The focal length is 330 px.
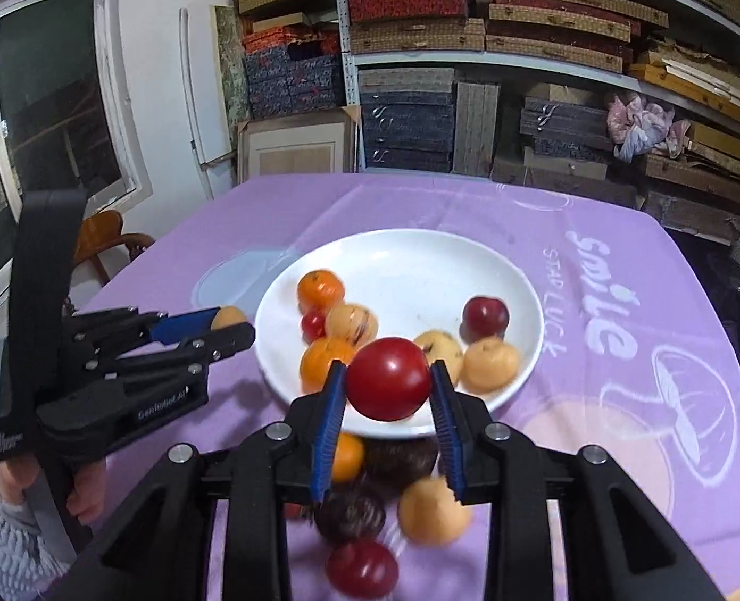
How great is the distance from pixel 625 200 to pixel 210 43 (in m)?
1.96

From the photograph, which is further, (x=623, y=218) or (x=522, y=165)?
(x=522, y=165)

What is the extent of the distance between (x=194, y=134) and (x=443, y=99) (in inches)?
43.92

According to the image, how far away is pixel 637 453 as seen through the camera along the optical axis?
171 mm

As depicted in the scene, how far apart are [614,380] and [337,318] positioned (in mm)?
254

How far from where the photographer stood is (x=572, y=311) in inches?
11.79

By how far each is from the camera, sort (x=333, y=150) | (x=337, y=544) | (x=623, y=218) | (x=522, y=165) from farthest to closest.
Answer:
(x=333, y=150) → (x=522, y=165) → (x=623, y=218) → (x=337, y=544)

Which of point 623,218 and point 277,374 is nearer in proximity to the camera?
point 277,374

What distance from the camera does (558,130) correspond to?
3.118ft

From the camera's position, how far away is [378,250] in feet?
1.24

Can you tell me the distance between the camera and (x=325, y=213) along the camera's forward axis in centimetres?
52.7

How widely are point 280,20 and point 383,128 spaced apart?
32.72 inches

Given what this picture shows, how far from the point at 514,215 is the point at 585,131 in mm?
873

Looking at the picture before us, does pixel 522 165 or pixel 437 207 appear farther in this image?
pixel 522 165

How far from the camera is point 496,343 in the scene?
22.7cm

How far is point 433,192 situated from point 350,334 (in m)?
0.40

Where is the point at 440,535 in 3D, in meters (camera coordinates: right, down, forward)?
(0.038, 0.135, 0.149)

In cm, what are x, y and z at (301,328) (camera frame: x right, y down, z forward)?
(-6.6, 2.7, 31.0)

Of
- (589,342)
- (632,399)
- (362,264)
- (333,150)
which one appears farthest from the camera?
(333,150)

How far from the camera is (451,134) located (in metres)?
1.16

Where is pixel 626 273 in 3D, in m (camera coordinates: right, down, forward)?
(0.342, -0.033, 0.337)

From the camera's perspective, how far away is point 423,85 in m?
1.07

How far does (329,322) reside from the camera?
26.5cm
